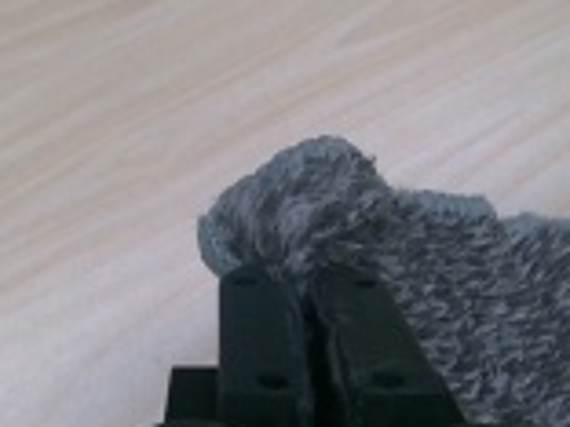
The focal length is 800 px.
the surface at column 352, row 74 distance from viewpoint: 11 inches
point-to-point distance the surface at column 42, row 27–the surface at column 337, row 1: 4 inches
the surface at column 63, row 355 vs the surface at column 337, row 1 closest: The surface at column 63, row 355
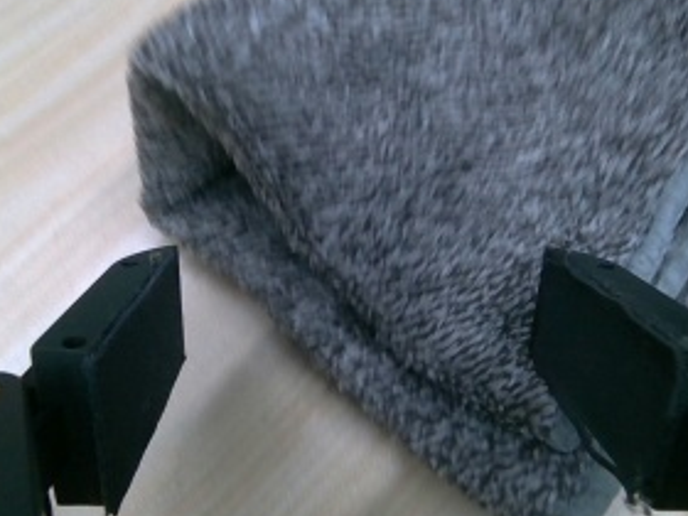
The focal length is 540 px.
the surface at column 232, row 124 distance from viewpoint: 4 inches
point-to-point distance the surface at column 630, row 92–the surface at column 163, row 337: 5 inches
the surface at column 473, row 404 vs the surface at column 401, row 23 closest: The surface at column 473, row 404
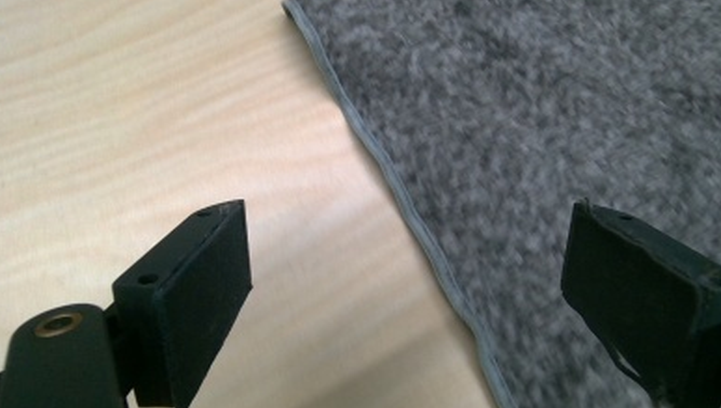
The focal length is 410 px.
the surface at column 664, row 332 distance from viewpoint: 3 inches
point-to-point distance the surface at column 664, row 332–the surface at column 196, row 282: 3 inches
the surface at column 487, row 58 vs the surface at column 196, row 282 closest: The surface at column 196, row 282
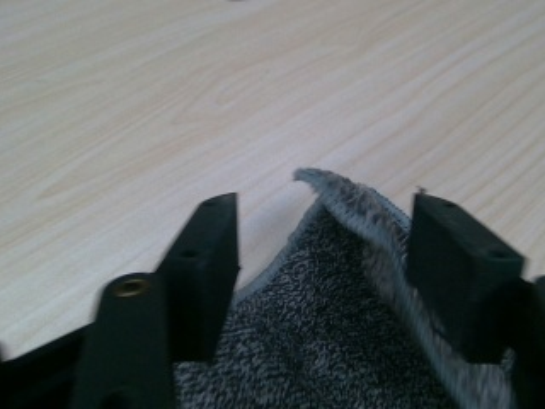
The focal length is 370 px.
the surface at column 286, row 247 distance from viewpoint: 6 inches
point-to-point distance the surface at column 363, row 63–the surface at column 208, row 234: 7 inches
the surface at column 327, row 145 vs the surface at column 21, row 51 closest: The surface at column 327, row 145
